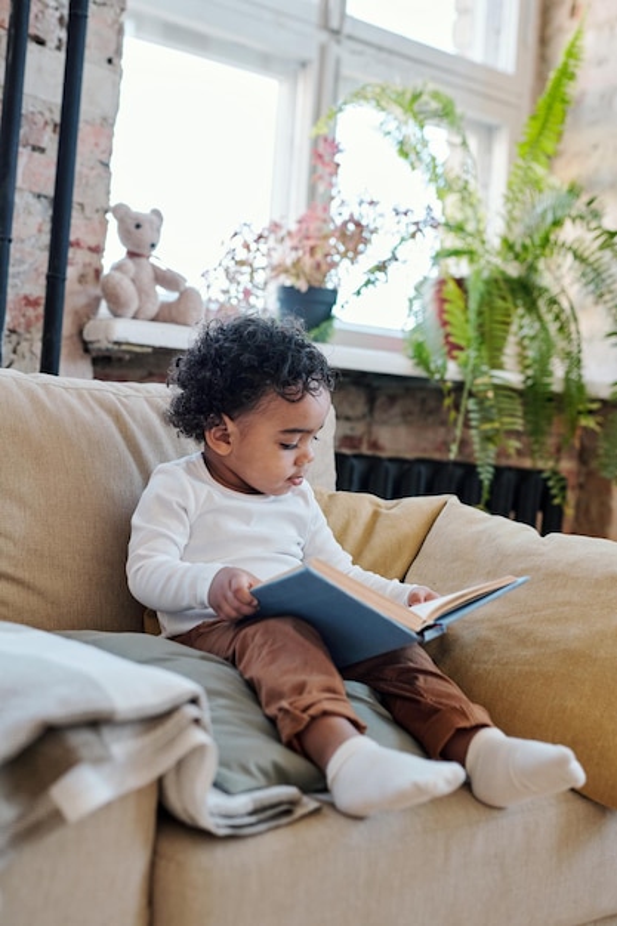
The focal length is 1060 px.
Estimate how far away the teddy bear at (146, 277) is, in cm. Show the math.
Opposite edges: (152, 209), (152, 321)
Real size ≈ 25.6 cm
Size in the image = 321 - 209 = 112 px
Distance = focal length · real size / size in the image = 1060 · 25.6 / 112 = 242.3 cm
